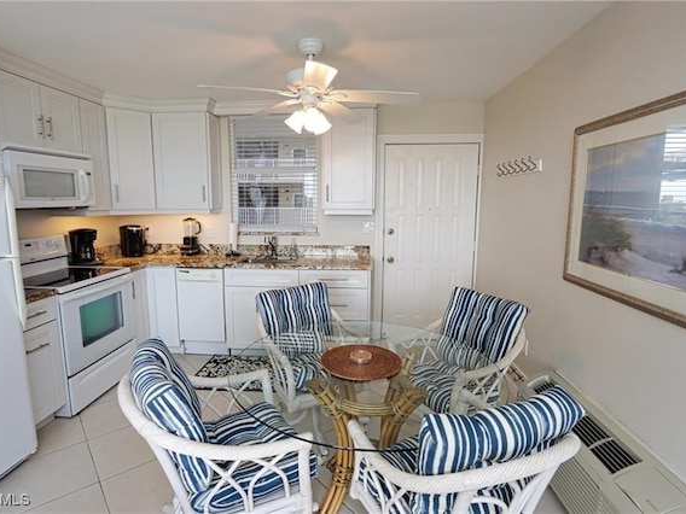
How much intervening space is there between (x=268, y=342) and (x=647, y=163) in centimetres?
203

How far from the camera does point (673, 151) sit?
4.92 feet

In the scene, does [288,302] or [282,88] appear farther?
[282,88]

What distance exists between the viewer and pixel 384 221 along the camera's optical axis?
12.6ft

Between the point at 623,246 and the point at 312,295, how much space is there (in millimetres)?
1748

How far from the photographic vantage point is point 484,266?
11.9 ft

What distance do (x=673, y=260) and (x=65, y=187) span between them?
3631mm

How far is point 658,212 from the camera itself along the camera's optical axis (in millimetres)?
1561

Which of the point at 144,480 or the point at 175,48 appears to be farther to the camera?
the point at 175,48

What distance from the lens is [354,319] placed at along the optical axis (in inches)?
133

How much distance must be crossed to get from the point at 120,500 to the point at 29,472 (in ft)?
2.02

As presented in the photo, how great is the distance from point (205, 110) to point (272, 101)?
620 millimetres

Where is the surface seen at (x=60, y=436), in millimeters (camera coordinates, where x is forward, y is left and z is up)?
(2283, 1770, -1124)

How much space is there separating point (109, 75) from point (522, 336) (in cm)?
337

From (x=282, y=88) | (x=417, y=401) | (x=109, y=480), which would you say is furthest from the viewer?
(x=282, y=88)

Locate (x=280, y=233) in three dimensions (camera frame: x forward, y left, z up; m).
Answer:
(3.87, 0.65, 0.25)

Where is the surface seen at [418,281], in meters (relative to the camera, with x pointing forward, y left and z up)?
(3.91, -0.78, -0.26)

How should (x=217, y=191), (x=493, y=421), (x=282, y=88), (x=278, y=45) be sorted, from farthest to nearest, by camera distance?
(x=217, y=191) → (x=282, y=88) → (x=278, y=45) → (x=493, y=421)

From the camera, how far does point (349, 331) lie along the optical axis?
2.45 m

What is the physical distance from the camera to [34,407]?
7.14 ft

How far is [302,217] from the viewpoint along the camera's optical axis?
3.84 m

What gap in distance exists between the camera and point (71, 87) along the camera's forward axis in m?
2.86
